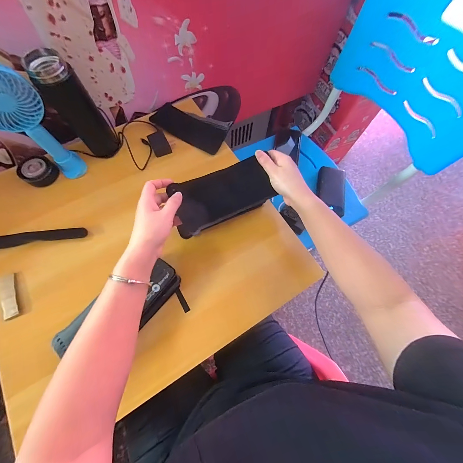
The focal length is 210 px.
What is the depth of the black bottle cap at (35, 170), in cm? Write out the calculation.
Endpoints: (15, 171), (59, 171)
True size ~ 10.1 cm
Apparent size = 59 - 15 = 44 px
Distance = focal length * true size / apparent size = 210 * 10.1 / 44 = 48.2 cm
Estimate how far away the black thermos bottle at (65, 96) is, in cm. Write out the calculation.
Endpoints: (34, 49), (107, 158)
True size ~ 27.8 cm
Apparent size = sqrt((107 - 34)**2 + (158 - 49)**2) = 131 px
Distance = focal length * true size / apparent size = 210 * 27.8 / 131 = 44.6 cm
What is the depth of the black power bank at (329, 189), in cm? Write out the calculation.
Endpoints: (339, 169), (338, 216)
True size ~ 13.2 cm
Apparent size = sqrt((339 - 338)**2 + (216 - 169)**2) = 47 px
Distance = focal length * true size / apparent size = 210 * 13.2 / 47 = 59.0 cm
